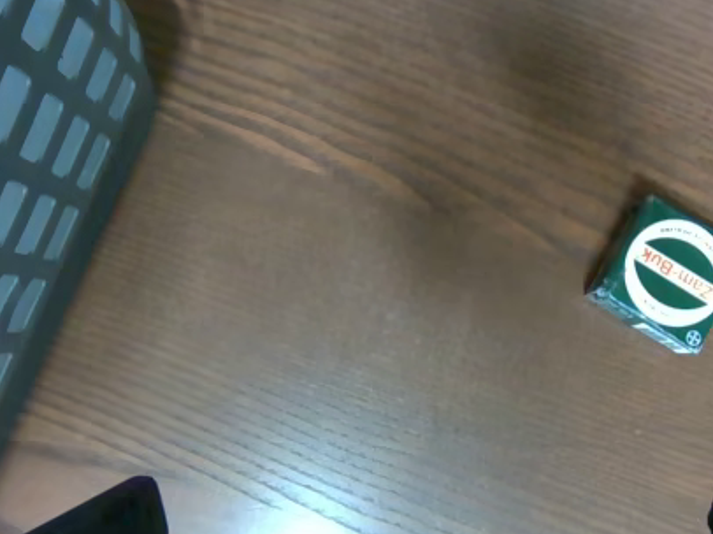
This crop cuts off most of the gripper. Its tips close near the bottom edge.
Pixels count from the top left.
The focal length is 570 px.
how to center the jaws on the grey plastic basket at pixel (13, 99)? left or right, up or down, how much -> The gripper is lined up with the grey plastic basket once it moves 147 millimetres left and 51 millimetres up.
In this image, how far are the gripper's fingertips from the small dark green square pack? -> From the fingertips, the distance to the small dark green square pack comes to 243 millimetres.
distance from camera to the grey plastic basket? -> The range from the camera to the grey plastic basket is 199 millimetres.
